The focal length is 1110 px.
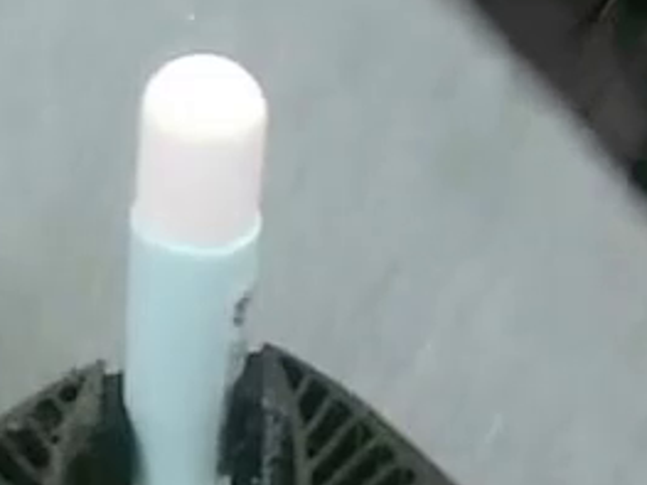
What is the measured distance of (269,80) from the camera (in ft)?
1.50

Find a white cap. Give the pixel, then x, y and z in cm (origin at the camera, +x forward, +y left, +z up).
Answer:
[202, 148], at (11.3, 1.2, 0.9)

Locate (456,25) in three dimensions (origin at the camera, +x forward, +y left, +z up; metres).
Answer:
(0.523, -0.061, 0.100)

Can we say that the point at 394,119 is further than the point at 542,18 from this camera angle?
No

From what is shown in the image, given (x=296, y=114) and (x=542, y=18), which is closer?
(x=296, y=114)

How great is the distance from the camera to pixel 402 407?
1.398ft

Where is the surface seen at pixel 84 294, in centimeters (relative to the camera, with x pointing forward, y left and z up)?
(38.2, 8.2, -1.8)

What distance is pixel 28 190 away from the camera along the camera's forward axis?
0.39m

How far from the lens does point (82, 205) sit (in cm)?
39.5

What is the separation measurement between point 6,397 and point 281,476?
255 millimetres

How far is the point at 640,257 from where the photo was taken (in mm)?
520

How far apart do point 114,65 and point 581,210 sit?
222 mm

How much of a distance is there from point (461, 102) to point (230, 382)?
39.0 cm

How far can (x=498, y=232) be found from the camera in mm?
485

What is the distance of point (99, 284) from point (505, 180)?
0.20 m

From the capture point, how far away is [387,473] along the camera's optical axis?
112 millimetres

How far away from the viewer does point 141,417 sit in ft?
0.42
